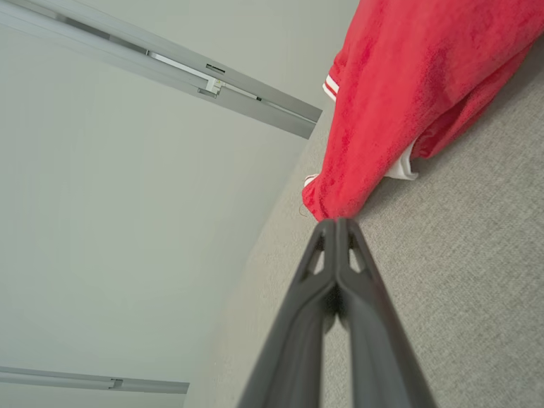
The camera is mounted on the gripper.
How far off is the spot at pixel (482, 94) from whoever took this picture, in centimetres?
15.0
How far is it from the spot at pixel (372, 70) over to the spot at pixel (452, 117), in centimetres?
5.0
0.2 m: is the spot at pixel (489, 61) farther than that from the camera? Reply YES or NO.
NO
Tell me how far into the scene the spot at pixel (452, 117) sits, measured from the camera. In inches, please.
6.5
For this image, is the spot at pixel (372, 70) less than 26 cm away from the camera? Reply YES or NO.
YES
